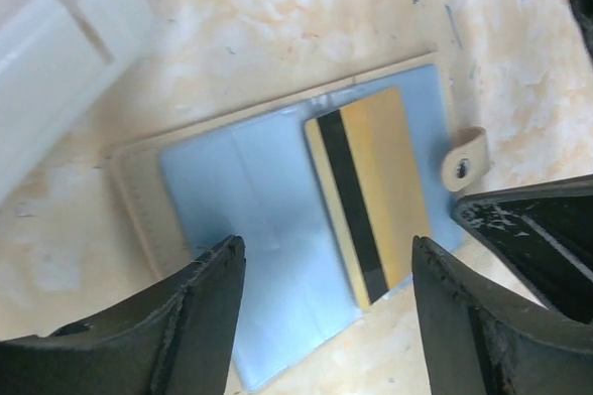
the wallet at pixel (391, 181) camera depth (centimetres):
19
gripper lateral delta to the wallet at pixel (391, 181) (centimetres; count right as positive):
3
